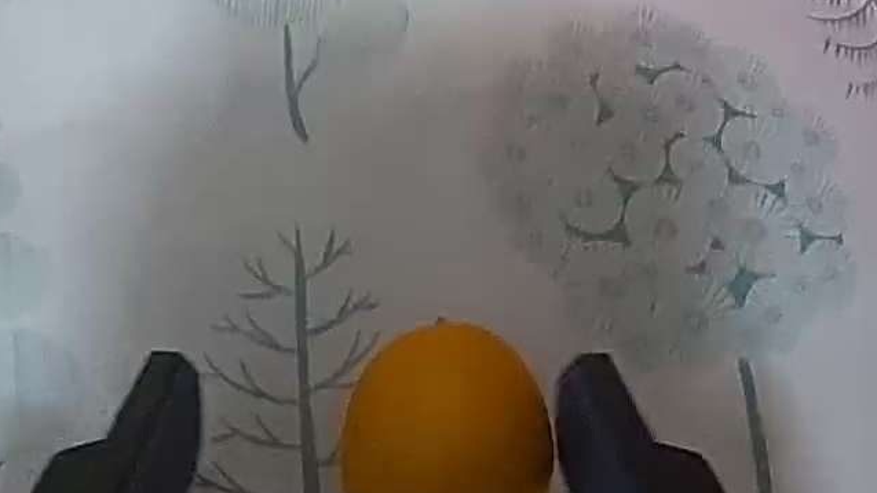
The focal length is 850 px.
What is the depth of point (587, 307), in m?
0.154
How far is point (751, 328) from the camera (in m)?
0.155
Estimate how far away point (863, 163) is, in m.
0.181
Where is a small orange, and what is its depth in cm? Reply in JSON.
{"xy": [444, 430], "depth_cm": 11.1}
